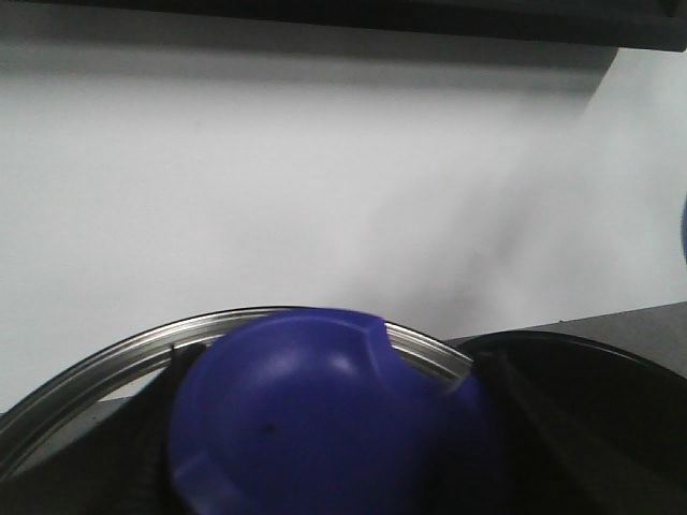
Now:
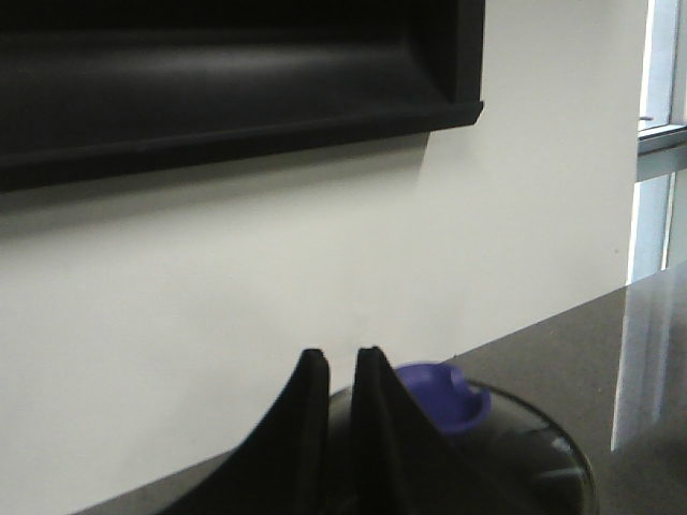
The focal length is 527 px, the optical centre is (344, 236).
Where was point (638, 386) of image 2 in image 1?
out of view
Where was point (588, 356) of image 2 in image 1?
out of view
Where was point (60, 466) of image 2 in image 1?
hidden
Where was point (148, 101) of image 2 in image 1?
out of view
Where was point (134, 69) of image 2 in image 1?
out of view
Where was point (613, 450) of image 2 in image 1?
out of view
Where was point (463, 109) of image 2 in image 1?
[679, 28]
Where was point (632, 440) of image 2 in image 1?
out of view
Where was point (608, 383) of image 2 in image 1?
out of view
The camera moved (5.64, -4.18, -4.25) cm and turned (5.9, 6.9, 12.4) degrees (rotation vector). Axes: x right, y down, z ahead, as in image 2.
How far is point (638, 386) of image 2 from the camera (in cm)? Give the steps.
Same point in image 1: out of view, so can't triangulate
Estimated depth: about 59.3 cm
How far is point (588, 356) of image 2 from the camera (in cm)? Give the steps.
Same point in image 1: out of view, so can't triangulate
Estimated depth: about 65.1 cm
